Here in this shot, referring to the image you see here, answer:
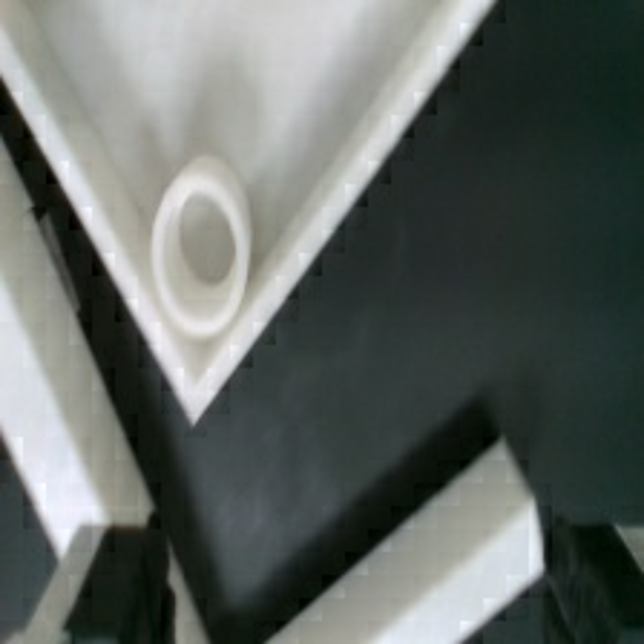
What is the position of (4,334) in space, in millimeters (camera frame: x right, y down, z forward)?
(-112, 4, 158)

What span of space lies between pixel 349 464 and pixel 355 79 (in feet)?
0.32

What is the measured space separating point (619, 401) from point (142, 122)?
22.5cm

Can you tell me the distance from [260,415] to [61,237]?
88 millimetres

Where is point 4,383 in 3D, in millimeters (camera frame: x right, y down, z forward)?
(-114, 13, 161)

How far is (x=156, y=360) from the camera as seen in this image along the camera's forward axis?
7.55 inches

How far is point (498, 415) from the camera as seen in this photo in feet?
0.70

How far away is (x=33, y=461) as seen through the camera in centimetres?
16.7

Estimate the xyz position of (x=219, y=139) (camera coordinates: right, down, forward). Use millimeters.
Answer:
(-41, -39, 176)

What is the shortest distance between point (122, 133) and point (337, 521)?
0.13m

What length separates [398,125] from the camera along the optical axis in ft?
0.51

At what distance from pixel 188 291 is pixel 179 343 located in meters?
0.01

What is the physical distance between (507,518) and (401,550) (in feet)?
0.15

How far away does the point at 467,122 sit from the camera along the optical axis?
0.19m

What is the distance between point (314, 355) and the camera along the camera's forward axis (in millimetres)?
199

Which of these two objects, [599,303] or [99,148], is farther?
[599,303]

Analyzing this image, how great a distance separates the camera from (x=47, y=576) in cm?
20.6

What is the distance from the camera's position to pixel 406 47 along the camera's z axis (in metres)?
0.18

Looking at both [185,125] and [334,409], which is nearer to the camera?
[185,125]

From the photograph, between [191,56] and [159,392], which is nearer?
[191,56]

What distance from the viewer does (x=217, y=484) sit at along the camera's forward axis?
0.20 meters
